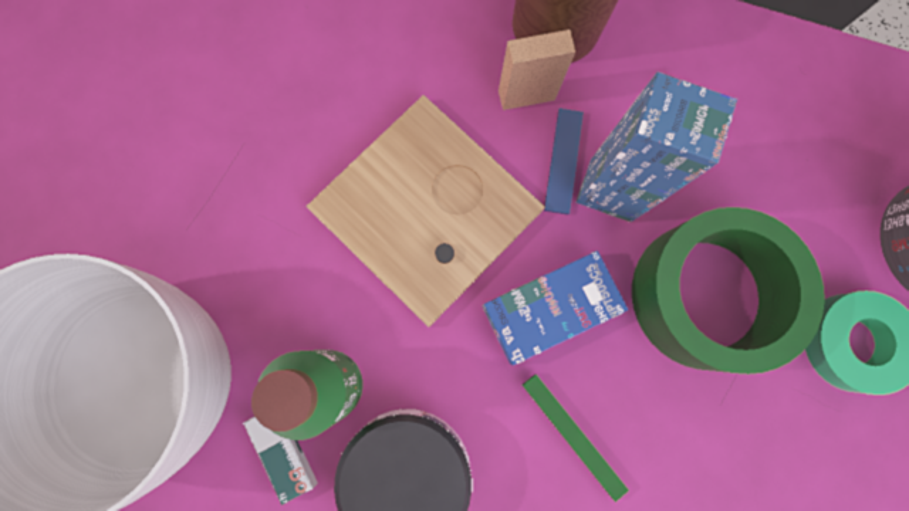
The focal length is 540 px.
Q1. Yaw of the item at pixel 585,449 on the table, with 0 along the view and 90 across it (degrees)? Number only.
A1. 41

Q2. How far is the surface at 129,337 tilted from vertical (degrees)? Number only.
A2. 90

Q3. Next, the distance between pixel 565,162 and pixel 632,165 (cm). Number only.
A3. 10

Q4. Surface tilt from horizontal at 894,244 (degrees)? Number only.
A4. 89

